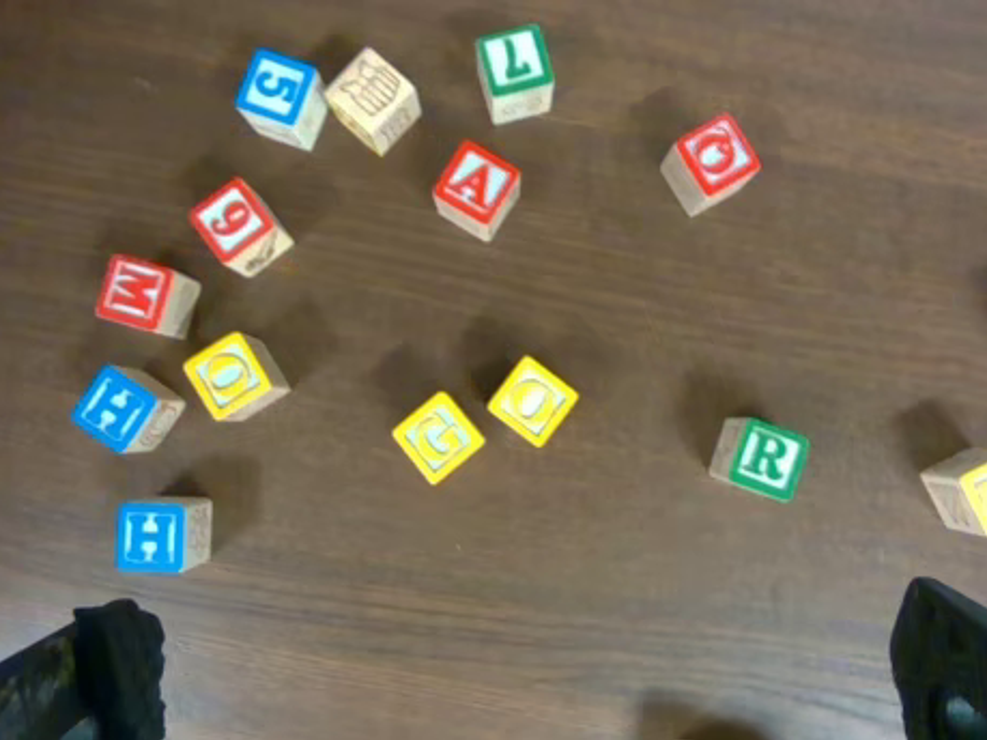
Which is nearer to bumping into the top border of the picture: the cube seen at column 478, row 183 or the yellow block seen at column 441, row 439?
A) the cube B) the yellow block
A
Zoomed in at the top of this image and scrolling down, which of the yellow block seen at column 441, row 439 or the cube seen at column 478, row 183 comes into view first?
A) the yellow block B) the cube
B
